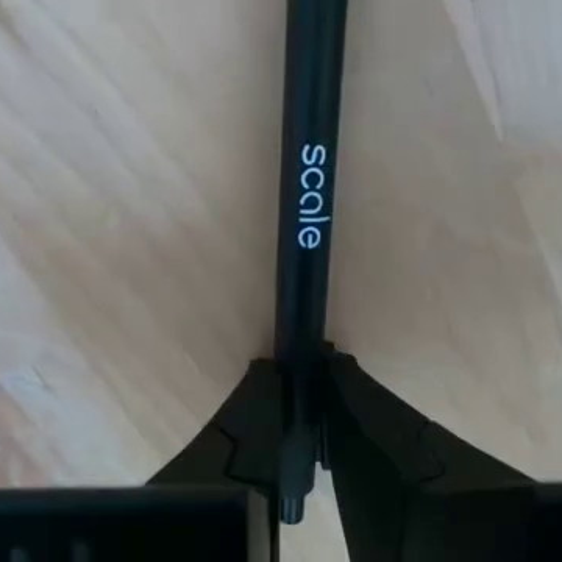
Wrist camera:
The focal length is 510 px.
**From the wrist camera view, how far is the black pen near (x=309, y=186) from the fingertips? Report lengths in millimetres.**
49

